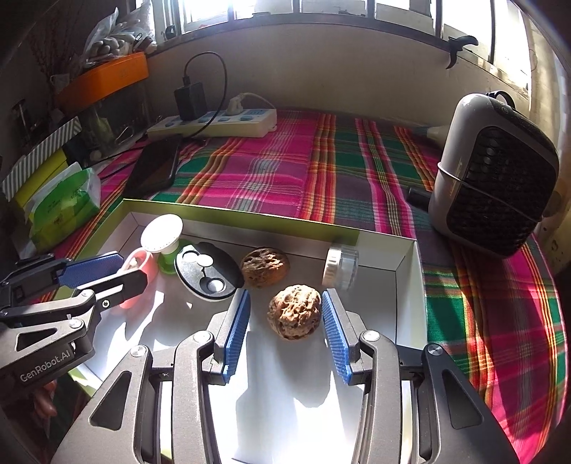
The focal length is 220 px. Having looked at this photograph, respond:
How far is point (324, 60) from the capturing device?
1.019ft

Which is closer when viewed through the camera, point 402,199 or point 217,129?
point 402,199

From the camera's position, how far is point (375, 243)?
0.129 meters

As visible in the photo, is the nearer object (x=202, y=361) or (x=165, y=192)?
(x=202, y=361)

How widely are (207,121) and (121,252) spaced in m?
0.257

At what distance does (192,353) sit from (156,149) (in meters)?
0.345

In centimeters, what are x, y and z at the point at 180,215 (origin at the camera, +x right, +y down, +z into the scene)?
(-8.1, -1.9, 15.8)

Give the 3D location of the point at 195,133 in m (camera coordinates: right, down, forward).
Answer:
(-0.149, -0.178, 0.319)

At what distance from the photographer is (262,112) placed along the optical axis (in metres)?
0.315

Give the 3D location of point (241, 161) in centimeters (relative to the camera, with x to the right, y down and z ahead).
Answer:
(-5.1, -9.5, 25.3)

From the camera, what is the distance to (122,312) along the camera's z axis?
12.8cm

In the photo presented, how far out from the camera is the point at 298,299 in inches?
4.31

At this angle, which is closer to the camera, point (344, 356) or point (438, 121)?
point (344, 356)

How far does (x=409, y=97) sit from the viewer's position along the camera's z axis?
12.30 inches

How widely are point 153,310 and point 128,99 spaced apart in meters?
0.526

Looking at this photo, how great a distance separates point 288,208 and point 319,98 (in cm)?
32.1

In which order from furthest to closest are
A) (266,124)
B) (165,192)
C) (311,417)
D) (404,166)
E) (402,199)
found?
1. (266,124)
2. (404,166)
3. (165,192)
4. (402,199)
5. (311,417)

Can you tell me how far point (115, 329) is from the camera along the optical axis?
119mm

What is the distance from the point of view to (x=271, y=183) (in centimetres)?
22.0

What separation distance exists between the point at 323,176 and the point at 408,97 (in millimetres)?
304

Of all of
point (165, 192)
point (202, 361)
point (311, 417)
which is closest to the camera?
point (202, 361)

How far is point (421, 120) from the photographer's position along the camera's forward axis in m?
0.336

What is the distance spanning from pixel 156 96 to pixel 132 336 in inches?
22.05
